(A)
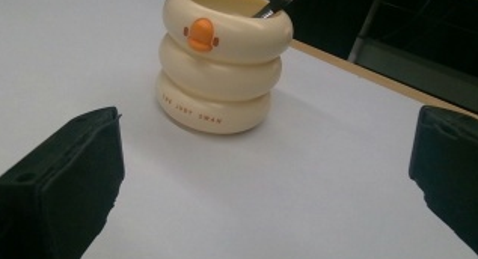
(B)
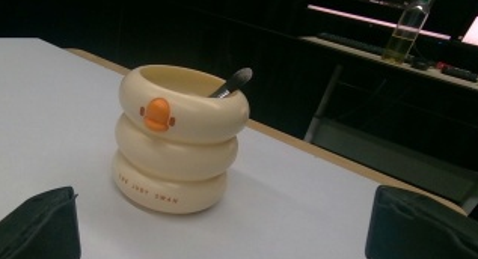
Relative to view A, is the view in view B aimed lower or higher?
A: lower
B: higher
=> B
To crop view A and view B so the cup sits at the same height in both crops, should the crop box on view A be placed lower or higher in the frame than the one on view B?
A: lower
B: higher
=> B
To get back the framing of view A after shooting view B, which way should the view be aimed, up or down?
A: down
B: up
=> A
